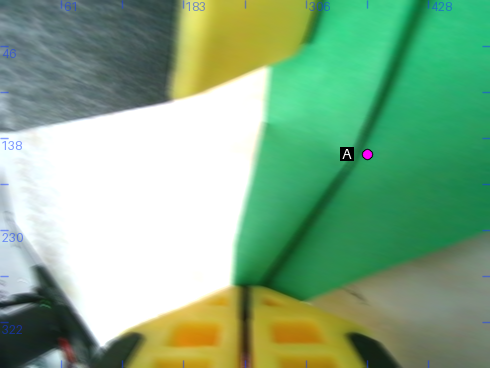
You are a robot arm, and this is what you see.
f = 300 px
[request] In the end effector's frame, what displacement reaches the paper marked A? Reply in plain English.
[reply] Reaching the paper marked A means the fingers travel 2.7 centimeters right, 4.9 centimeters up and 0.4 centimeters back.
